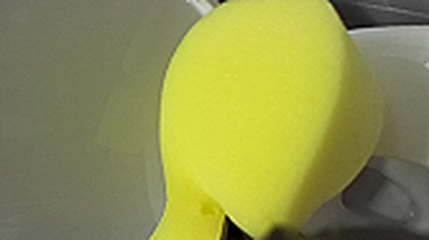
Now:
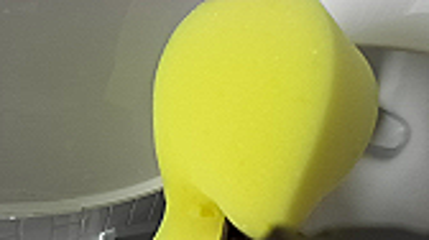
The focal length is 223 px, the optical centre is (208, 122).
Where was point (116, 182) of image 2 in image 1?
out of view
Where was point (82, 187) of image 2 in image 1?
out of view
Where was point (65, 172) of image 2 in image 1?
out of view
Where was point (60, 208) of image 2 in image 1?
out of view
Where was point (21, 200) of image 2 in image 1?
out of view
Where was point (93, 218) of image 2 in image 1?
out of view
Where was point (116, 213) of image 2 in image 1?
out of view
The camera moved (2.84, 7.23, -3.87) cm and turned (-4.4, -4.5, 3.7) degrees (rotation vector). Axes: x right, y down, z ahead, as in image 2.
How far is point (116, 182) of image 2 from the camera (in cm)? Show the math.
Same point in image 1: out of view, so can't triangulate
Depth by eye ≈ 31.2 cm
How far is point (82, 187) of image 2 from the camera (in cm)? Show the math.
Same point in image 1: out of view, so can't triangulate
Depth by eye ≈ 29.1 cm
